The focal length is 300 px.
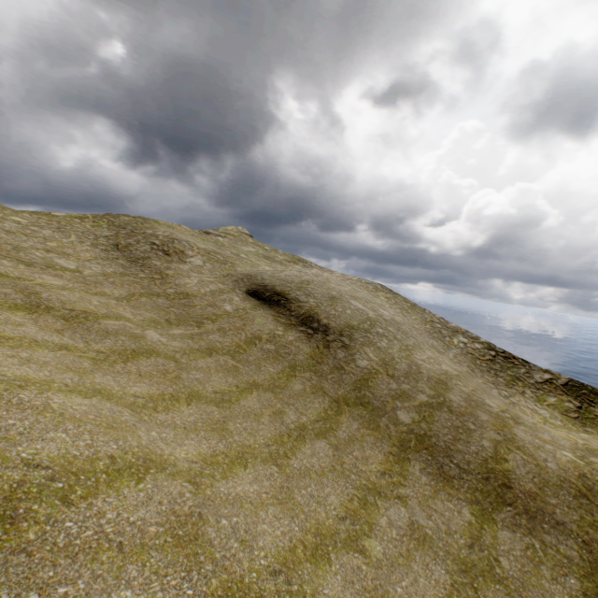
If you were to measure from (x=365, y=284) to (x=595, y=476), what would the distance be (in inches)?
1183

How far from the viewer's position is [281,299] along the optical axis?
2202cm

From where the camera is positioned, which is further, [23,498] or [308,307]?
[308,307]

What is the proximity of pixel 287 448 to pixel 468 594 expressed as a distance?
19.8 ft

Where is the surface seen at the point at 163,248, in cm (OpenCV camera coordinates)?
(-1188, -445, 2612)

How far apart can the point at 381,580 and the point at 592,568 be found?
7.42 metres

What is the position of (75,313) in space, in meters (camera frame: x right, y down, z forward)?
(-9.31, 0.60, 12.44)

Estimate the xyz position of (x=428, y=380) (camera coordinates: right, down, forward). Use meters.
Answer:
(7.20, 4.55, 16.62)

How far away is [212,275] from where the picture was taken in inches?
1020

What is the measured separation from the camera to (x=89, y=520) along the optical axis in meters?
4.77

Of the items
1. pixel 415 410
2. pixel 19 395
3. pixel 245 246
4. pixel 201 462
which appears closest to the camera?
pixel 19 395

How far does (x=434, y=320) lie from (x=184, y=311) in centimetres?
3007

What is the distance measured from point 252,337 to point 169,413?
827cm

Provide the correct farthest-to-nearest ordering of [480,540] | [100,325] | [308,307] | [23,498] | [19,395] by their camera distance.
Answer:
1. [308,307]
2. [100,325]
3. [480,540]
4. [19,395]
5. [23,498]

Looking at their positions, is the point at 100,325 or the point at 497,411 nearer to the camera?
the point at 100,325

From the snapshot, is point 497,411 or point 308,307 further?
point 308,307

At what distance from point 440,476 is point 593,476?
645cm

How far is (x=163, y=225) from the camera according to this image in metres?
34.8

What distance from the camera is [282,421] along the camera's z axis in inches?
465

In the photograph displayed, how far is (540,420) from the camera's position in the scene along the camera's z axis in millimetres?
25109

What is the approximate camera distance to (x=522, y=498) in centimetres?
1090

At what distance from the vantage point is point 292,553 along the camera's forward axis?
6.66 metres

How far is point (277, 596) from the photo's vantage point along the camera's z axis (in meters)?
5.48
